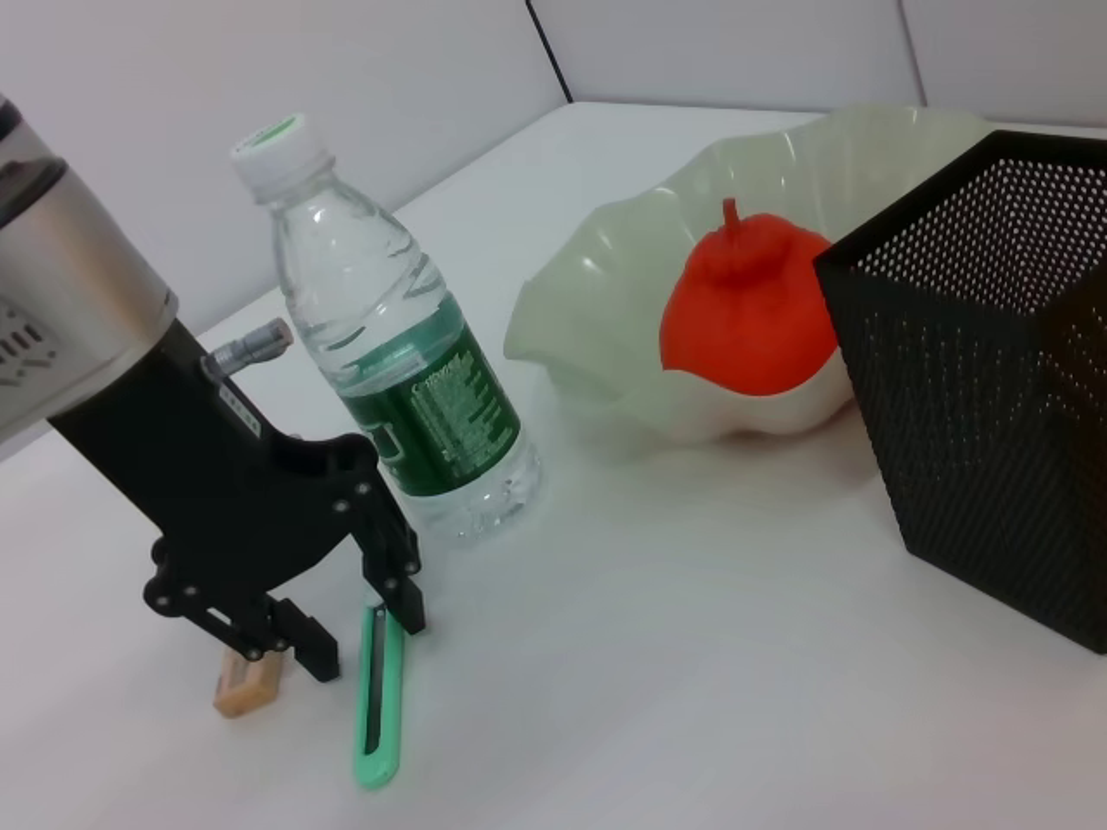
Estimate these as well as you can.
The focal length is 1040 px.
Work out whether the plate or the bottle is the more distant one.
a) the bottle
b) the plate
b

How wide does the bottle measure?
a) 8.8 centimeters
b) 3.7 centimeters
c) 13.4 centimeters
d) 5.7 centimeters
d

How long would the bottle be if I held it up to a ruler?
a) 17.7 centimeters
b) 8.7 centimeters
a

